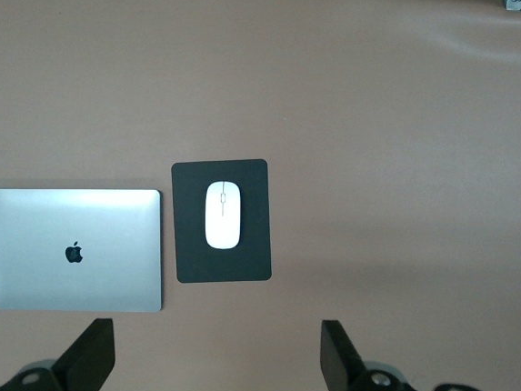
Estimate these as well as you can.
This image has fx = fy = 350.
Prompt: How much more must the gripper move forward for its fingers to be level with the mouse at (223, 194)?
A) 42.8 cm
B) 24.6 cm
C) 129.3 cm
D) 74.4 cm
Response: A)

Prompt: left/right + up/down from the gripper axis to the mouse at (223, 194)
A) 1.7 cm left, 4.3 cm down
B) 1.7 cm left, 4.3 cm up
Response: B)

